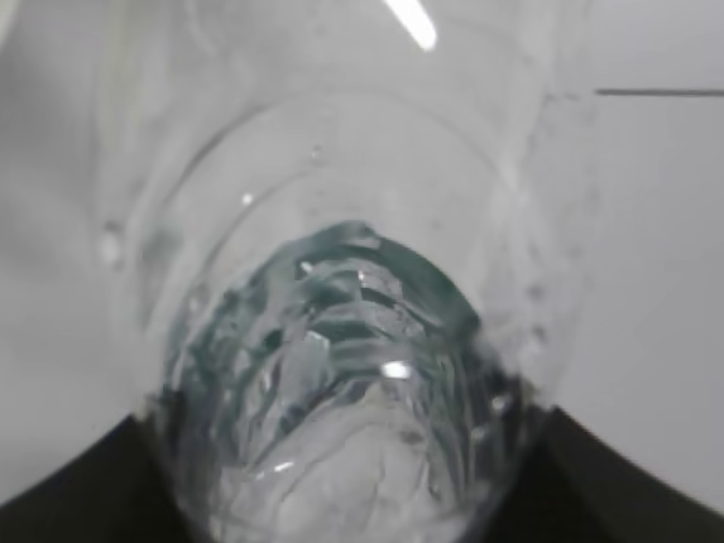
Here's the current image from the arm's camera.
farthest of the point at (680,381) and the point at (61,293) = The point at (680,381).
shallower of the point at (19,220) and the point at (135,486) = The point at (135,486).
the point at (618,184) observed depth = 18.0 inches.
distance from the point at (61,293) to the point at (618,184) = 15.1 inches.
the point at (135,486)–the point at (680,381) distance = 15.5 inches.
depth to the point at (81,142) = 8.6 inches.
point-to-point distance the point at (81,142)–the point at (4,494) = 4.9 inches.
